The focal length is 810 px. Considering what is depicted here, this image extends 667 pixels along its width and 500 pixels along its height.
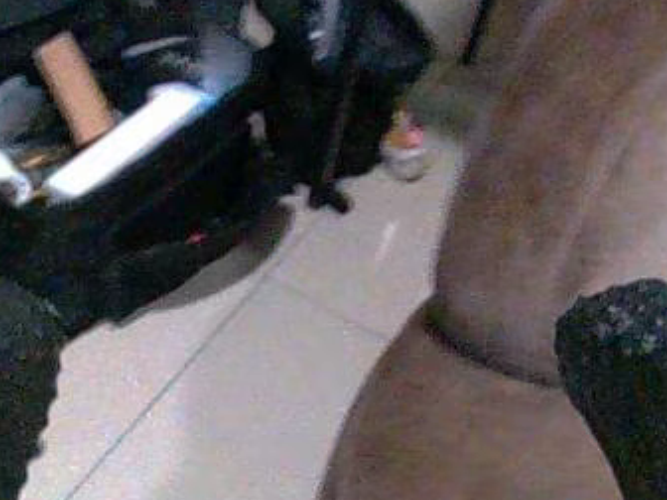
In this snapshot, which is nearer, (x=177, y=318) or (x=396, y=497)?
(x=396, y=497)

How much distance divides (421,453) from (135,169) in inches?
21.07

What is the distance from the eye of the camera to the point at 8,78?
1.133 m

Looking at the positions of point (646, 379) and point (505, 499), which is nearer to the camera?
point (646, 379)

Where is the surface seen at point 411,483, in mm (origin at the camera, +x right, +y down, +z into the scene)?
(48, 148, 510)

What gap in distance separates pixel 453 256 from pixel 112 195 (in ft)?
1.613

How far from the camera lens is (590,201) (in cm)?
48.4

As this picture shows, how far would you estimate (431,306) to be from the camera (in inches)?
23.70

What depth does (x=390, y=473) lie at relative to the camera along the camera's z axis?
51.9cm

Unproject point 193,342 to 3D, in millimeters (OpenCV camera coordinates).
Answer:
(-184, 121, 1026)

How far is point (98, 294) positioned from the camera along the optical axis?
96.1 cm

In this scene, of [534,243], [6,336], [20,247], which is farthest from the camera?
[20,247]

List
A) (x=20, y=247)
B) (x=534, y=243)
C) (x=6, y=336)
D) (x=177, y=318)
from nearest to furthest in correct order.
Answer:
(x=6, y=336) < (x=534, y=243) < (x=20, y=247) < (x=177, y=318)

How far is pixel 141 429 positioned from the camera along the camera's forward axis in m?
0.924

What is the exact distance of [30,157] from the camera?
3.826 ft

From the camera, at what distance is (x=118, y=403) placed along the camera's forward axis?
3.091ft

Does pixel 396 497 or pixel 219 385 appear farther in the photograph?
pixel 219 385

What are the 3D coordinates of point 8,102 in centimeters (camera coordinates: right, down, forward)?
(-47.9, -21.7, 113.9)

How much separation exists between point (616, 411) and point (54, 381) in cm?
6.9

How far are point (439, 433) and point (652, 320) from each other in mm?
461

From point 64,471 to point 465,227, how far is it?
0.583 m

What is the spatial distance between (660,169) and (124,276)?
2.137 feet

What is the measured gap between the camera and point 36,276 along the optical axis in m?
0.900
